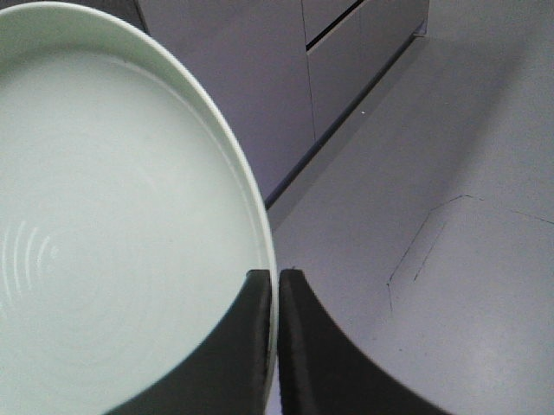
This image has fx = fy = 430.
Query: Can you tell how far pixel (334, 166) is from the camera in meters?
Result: 1.69 m
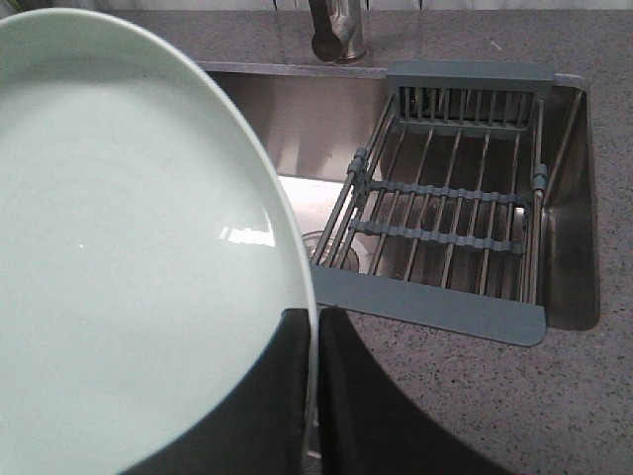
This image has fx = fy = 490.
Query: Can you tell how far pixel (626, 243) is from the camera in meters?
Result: 0.39 m
